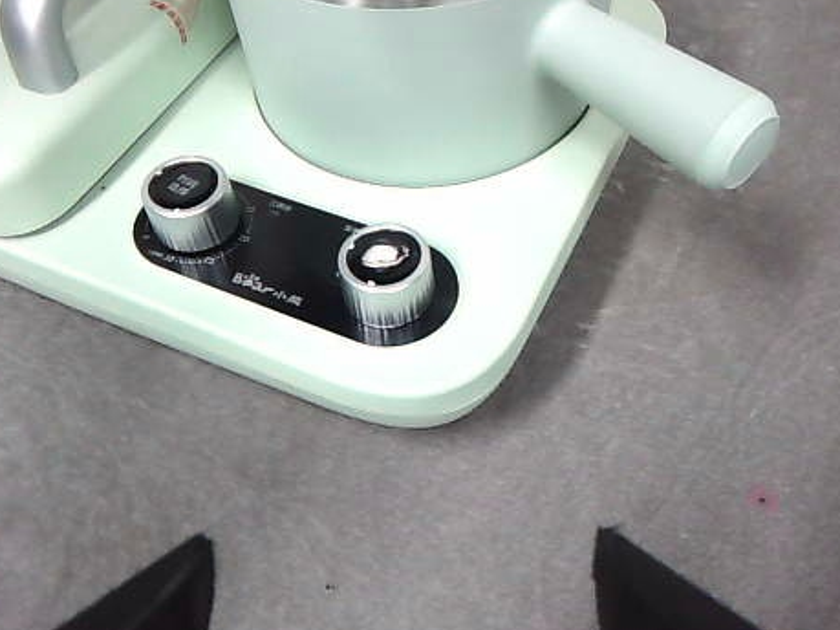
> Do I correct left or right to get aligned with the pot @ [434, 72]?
From what I can see, right.
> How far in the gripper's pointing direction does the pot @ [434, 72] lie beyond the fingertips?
Close to 7.9 inches.
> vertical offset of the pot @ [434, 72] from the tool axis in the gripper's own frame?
Offset is 2.4 inches up.
